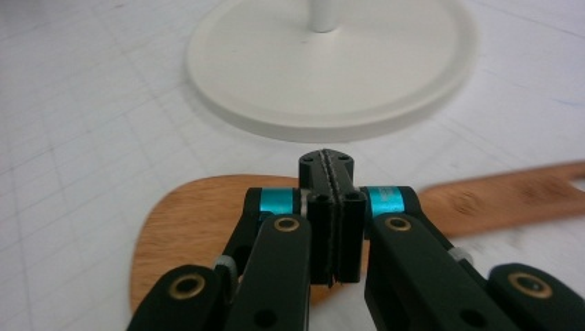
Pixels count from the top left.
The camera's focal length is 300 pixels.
<question>Would you say pixel [479, 134] or pixel [289, 248] is farther from the camera?
[1] pixel [479, 134]
[2] pixel [289, 248]</question>
<answer>1</answer>
<question>How much is the distance from pixel [334, 62] to pixel [364, 197]?
[1] 5.5 inches
[2] 1.3 inches
[3] 2.7 inches</question>
<answer>1</answer>
<question>Taking depth into account, what's the distance between pixel [46, 258] and pixel [289, 248]?
[1] 5.8 inches
[2] 3.3 inches
[3] 1.0 inches
[4] 1.8 inches</question>
<answer>1</answer>
<question>how far is pixel [409, 141] from pixel [255, 99] in real life
[1] 3.5 inches
[2] 1.9 inches
[3] 1.0 inches</question>
<answer>1</answer>
<question>So how far away from us is pixel [46, 258] in this picture?
[1] 2.8 inches
[2] 11.3 inches
[3] 1.4 inches
[4] 5.6 inches</question>
<answer>4</answer>
<question>Who's closer to the camera, pixel [364, 197] or pixel [409, 141]?
[1] pixel [364, 197]
[2] pixel [409, 141]</question>
<answer>1</answer>
<question>Looking at this photo, what's the depth of pixel [255, 99]?
[1] 7.0 inches
[2] 13.0 inches</question>
<answer>1</answer>
